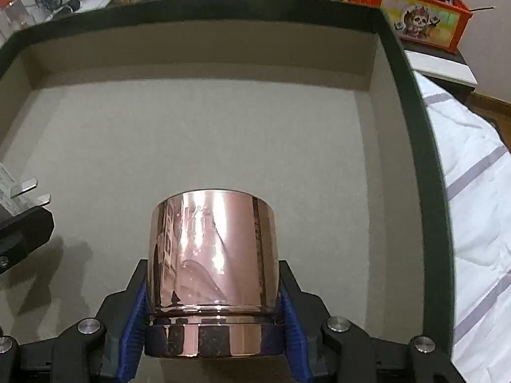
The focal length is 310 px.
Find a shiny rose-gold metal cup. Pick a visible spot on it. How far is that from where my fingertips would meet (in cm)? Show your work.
Where the fingertips would meet: pixel (213, 276), depth ~ 12.9 cm
Shiny rose-gold metal cup: pixel (212, 278), depth ~ 8.6 cm
Forward = object depth - fingertip depth = 8.6 - 12.9 = -4.3 cm
Right of the fingertips ~ -0.1 cm
Down from the fingertips ~ -1.2 cm
Total distance = sqrt(forward**2 + right**2 + down**2) = sqrt((-4.3)**2 + (-0.1)**2 + (-1.2)**2) = 4.5 cm
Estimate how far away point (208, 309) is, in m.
0.08
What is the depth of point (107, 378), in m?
0.06
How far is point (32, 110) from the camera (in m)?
0.22
